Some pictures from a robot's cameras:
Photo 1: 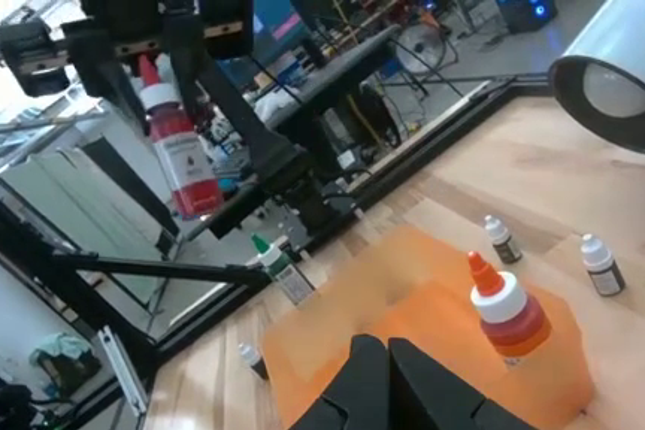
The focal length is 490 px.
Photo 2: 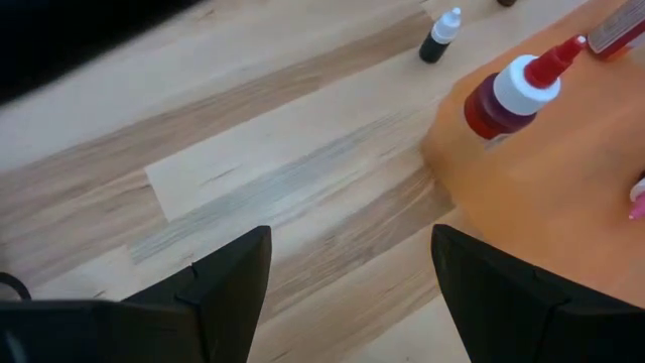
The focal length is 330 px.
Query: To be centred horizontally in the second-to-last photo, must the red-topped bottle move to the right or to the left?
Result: right
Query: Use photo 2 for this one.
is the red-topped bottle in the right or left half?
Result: right
